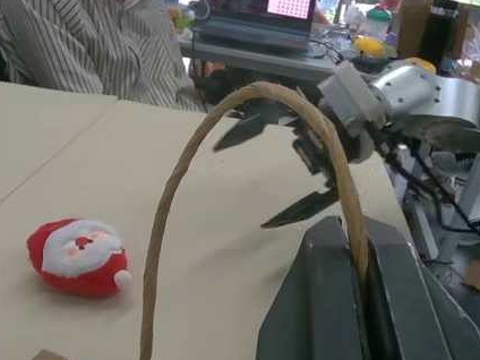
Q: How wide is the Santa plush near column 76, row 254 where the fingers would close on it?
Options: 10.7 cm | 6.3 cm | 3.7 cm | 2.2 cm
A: 6.3 cm
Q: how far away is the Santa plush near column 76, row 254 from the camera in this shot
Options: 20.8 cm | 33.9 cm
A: 33.9 cm
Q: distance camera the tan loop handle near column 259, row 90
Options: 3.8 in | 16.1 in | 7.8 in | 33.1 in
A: 3.8 in
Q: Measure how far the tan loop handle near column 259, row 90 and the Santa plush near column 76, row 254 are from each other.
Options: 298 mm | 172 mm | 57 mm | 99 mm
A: 298 mm
